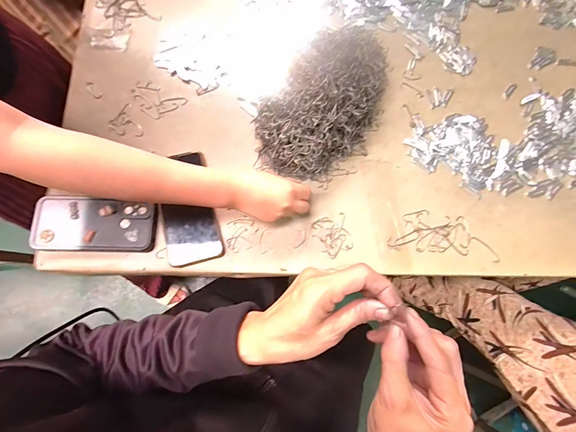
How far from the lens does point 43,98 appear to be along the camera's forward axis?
1.616 feet

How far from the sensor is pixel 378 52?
17.39 inches

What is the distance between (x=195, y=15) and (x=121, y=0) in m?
0.139

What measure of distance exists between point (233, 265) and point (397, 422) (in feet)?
0.938

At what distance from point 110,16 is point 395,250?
2.081 feet

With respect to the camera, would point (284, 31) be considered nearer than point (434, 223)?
No

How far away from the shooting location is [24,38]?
0.458m

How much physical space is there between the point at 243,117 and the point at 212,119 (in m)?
0.051

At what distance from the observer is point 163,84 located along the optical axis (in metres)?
0.507

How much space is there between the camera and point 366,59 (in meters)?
0.431

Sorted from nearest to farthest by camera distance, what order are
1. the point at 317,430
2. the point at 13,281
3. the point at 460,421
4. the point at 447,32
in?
1. the point at 460,421
2. the point at 317,430
3. the point at 447,32
4. the point at 13,281

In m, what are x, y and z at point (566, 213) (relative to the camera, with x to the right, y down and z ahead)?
(0.434, -0.003, 0.468)

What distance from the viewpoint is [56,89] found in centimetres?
50.9

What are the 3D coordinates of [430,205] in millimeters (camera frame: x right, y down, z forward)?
(220, -16, 464)

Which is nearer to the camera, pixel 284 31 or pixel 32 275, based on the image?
pixel 284 31

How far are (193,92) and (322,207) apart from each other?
290 mm

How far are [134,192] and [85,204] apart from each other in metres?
0.168

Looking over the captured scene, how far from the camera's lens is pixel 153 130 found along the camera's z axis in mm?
493

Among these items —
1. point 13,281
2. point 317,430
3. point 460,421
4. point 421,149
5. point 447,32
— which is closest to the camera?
point 460,421

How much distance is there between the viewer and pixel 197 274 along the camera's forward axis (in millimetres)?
441

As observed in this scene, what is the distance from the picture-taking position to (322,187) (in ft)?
1.545

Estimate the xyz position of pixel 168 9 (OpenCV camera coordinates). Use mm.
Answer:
(-216, -375, 546)

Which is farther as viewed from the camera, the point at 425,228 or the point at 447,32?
the point at 447,32
